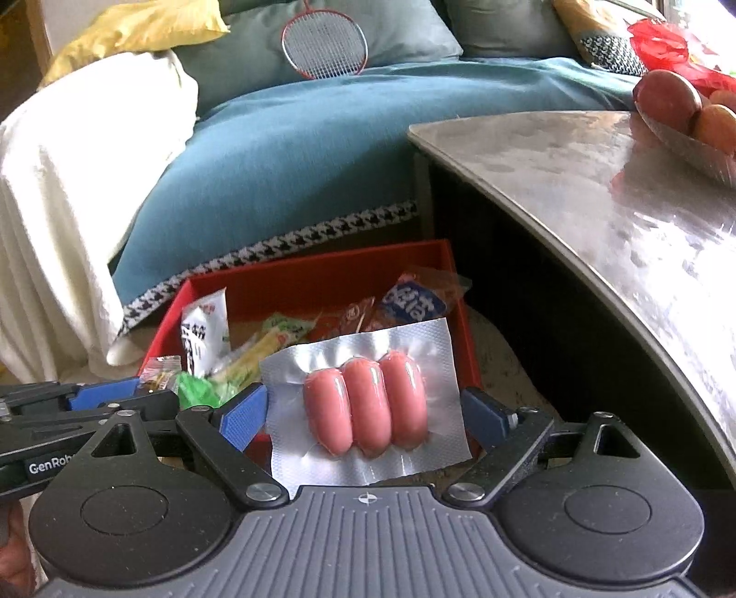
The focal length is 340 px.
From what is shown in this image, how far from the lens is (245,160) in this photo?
328mm

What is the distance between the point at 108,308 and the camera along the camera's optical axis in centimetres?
29.1

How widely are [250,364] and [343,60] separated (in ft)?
2.437

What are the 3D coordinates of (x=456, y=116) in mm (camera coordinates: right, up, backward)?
(104, 229, -349)

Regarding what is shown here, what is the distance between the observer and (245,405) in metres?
0.106

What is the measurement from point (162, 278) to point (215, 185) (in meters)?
0.119

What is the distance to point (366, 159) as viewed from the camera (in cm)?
33.9

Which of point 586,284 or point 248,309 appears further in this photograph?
point 248,309

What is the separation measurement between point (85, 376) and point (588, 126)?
743 mm

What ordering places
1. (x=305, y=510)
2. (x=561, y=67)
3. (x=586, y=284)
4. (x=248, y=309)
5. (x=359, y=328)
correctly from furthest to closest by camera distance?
1. (x=561, y=67)
2. (x=248, y=309)
3. (x=359, y=328)
4. (x=586, y=284)
5. (x=305, y=510)

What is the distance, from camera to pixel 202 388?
9.64 inches

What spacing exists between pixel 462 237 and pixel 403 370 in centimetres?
24.3

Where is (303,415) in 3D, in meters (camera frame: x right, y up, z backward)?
(-0.024, -0.040, -0.125)

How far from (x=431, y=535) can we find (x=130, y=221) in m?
0.460

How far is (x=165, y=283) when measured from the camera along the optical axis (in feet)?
1.115

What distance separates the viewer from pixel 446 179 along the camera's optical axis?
0.318m

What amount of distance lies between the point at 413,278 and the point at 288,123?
0.266 metres

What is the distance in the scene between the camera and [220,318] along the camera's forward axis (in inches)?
11.83

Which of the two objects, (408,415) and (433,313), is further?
(433,313)

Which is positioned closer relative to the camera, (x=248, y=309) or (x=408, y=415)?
(x=408, y=415)

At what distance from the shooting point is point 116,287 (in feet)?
1.023

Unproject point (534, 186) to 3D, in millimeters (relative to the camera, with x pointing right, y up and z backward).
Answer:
(120, 90, -216)

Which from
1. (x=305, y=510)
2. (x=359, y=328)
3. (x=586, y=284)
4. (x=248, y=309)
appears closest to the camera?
(x=305, y=510)
